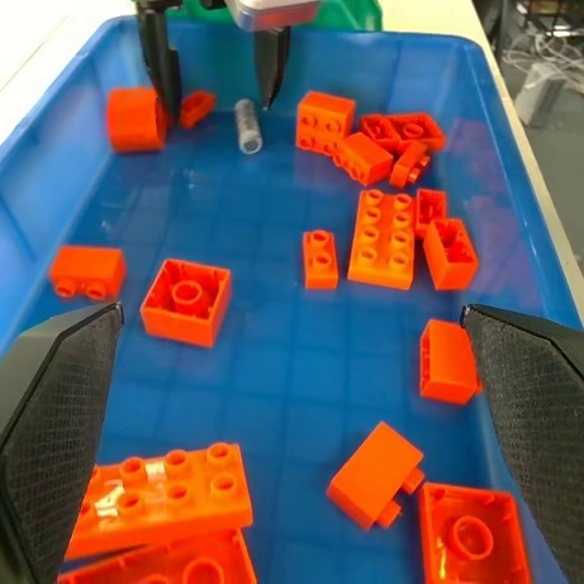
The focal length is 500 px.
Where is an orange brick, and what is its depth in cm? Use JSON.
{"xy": [184, 494], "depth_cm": 16.1}
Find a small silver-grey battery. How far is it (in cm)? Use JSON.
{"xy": [248, 128], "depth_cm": 31.0}
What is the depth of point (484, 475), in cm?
17.8
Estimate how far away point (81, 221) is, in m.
0.271
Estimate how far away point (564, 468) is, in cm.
7.0
